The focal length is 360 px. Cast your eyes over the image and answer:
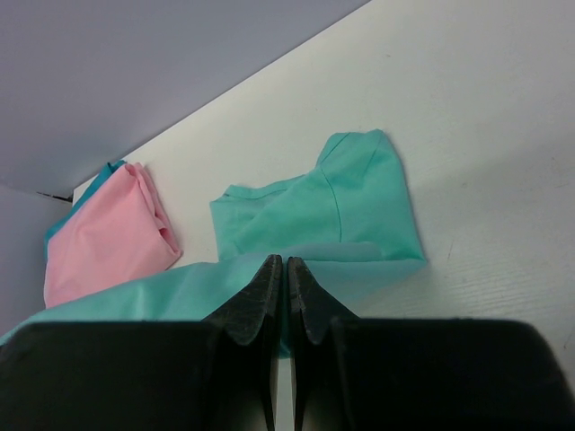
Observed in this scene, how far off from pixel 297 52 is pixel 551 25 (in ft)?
0.909

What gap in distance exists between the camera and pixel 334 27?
1.468ft

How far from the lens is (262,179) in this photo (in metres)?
0.448

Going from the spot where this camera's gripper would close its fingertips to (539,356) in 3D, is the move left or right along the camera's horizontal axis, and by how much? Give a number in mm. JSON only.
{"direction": "right", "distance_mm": 25}

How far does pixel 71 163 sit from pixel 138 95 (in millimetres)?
244

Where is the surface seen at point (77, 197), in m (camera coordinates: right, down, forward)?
(-0.431, -0.036, 0.727)

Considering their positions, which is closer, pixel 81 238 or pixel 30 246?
pixel 81 238

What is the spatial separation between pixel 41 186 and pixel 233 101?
1.554 ft

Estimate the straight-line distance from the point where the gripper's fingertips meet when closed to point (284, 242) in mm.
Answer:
243

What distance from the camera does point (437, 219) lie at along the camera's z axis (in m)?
0.317

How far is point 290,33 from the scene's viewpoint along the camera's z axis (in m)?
0.457

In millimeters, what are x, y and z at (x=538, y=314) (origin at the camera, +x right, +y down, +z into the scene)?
(188, 75, 259)

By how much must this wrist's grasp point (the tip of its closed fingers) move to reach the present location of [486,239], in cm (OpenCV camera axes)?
(17.0, 0.2, 14.3)

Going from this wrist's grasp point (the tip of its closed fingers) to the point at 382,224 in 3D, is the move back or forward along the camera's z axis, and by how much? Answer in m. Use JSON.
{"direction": "forward", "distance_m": 0.186}

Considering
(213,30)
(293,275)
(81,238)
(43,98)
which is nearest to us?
(293,275)

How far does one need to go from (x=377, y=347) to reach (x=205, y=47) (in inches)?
19.57

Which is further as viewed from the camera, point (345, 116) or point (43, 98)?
point (43, 98)

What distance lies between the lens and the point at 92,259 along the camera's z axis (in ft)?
1.759

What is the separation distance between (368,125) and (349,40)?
12.4 cm

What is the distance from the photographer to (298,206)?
0.388 metres

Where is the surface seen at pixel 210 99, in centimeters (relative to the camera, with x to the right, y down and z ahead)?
(-11.7, -17.9, 54.9)

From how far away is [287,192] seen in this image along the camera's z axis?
0.401m

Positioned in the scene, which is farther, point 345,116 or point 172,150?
point 172,150

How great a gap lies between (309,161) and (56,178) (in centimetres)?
56.0

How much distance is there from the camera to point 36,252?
689 mm

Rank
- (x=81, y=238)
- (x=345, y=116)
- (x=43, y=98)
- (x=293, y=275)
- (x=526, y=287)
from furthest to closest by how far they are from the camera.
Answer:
(x=81, y=238) → (x=43, y=98) → (x=345, y=116) → (x=526, y=287) → (x=293, y=275)

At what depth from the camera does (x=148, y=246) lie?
487mm
